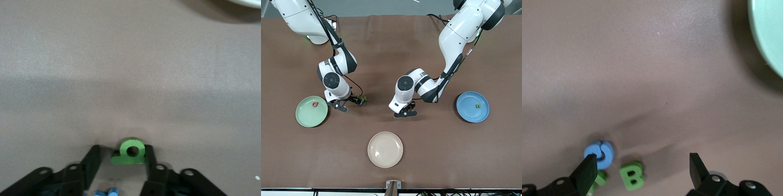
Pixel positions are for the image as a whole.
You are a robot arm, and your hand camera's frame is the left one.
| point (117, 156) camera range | 0.147 m |
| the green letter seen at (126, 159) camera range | 0.147 m |
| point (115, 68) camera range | 0.146 m |
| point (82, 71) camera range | 0.147 m |
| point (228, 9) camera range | 0.141 m |
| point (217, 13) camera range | 0.142 m |
